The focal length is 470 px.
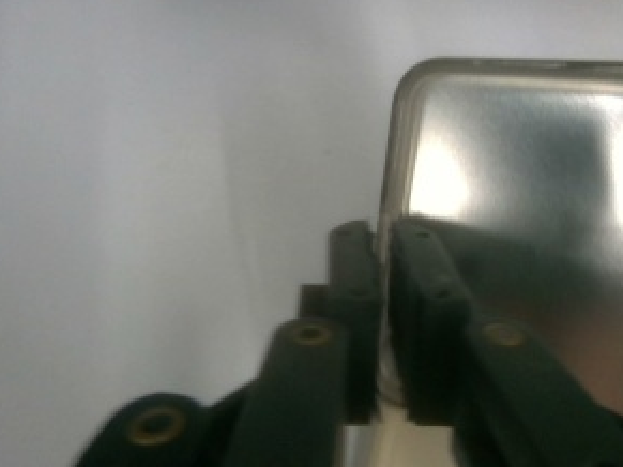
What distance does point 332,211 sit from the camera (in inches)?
7.23

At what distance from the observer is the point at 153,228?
0.552ft

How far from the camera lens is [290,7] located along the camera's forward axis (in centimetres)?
20.9

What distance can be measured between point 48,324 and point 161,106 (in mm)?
88

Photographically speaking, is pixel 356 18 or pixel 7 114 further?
pixel 356 18

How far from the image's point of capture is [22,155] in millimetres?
167

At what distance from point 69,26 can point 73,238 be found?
87 millimetres

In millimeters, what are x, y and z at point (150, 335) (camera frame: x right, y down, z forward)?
(-53, 34, 158)

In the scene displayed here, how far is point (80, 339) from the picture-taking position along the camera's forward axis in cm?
15.4

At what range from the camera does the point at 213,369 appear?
0.520ft

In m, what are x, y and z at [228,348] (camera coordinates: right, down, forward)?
(-0.028, 0.039, 0.161)

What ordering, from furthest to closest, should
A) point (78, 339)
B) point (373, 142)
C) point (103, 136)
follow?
1. point (373, 142)
2. point (103, 136)
3. point (78, 339)

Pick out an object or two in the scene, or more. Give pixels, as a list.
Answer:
- phone case [609, 217]

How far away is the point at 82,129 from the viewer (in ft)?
0.570

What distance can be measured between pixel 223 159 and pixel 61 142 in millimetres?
57

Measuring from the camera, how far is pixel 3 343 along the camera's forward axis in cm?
14.9

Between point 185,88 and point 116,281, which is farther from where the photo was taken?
point 185,88

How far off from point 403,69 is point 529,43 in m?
0.077
